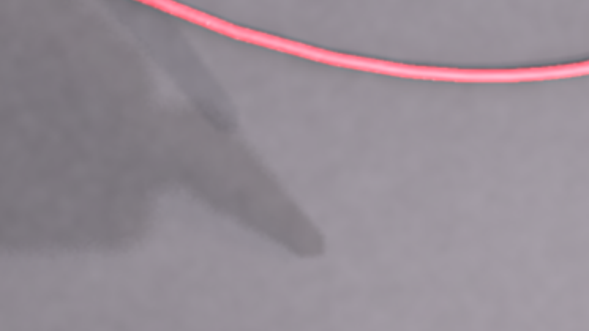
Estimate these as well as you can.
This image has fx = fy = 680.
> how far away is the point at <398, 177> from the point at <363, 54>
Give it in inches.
1.7 in
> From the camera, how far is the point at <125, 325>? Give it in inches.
9.2 in
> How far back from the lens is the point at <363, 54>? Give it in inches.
9.3 in
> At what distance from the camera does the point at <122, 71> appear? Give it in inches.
8.9 in
